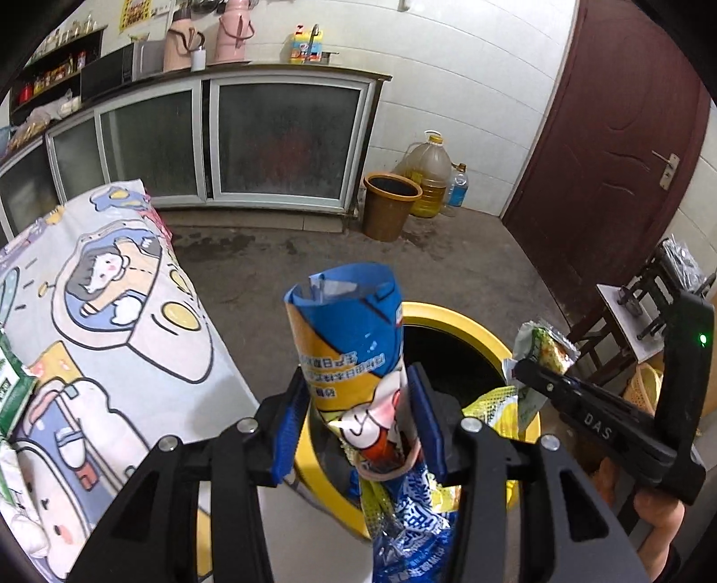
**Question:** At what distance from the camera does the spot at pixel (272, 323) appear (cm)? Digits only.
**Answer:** 87.1

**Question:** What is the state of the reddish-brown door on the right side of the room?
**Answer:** Shut

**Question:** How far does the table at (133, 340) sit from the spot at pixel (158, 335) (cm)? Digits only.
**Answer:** 2.5

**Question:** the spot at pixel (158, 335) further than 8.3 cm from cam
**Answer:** yes

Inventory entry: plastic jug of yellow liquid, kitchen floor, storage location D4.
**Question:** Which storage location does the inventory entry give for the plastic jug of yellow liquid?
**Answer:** The storage location given for the jug is D4.

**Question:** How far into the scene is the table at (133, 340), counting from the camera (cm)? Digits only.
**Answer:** 18.0

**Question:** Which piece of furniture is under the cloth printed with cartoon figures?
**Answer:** Table

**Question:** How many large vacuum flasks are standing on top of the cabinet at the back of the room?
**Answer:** Two flasks

